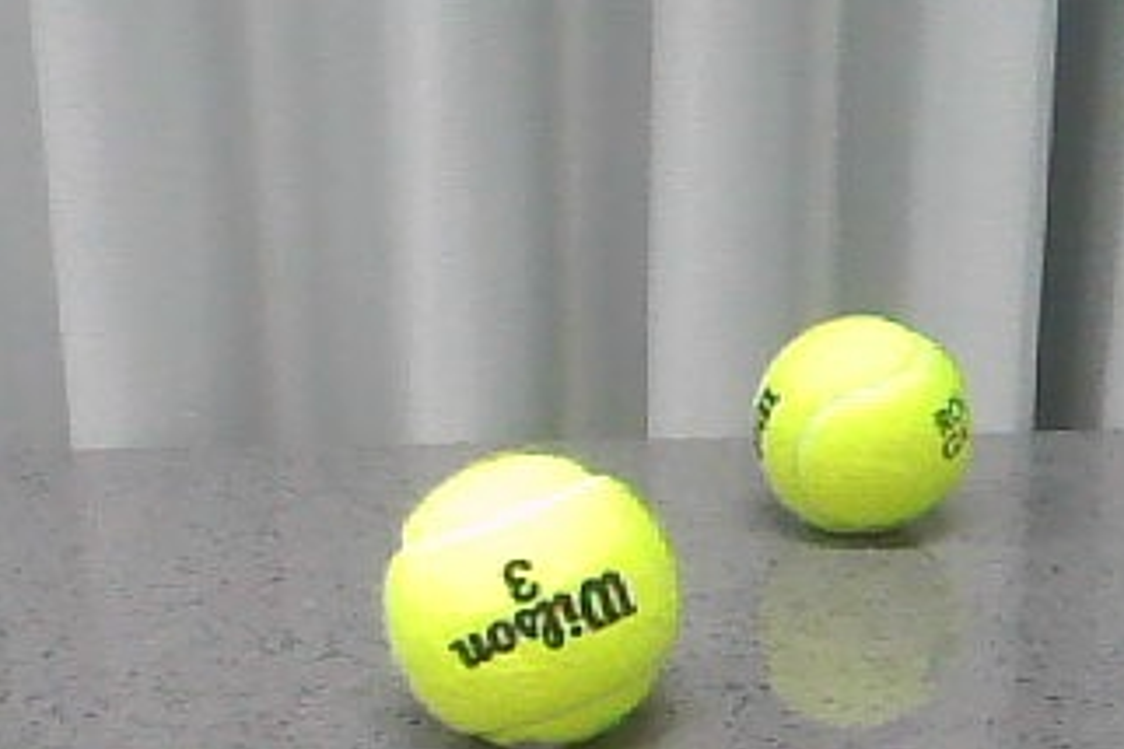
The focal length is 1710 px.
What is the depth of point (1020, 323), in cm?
65.6
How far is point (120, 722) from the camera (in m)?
0.426
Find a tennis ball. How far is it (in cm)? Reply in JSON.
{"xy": [530, 603], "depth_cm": 37.2}
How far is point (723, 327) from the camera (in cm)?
66.6
